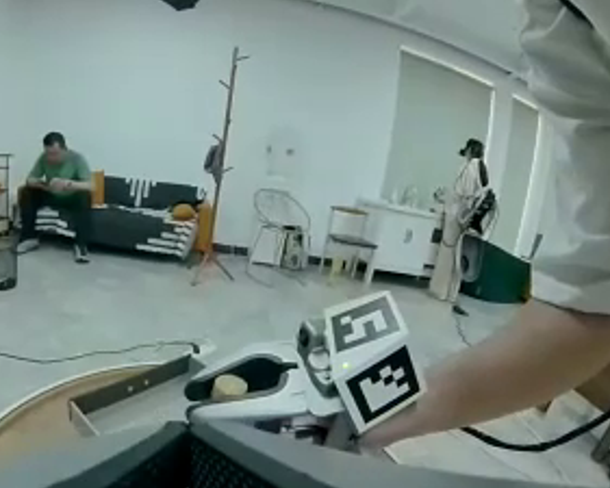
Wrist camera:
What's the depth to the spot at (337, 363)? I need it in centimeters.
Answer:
24.7cm.
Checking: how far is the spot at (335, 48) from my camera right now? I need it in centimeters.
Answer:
334.4cm.
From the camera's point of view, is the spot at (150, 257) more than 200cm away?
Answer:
Yes.
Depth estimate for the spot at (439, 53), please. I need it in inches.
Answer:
149.8in.
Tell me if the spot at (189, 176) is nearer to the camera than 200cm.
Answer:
No.
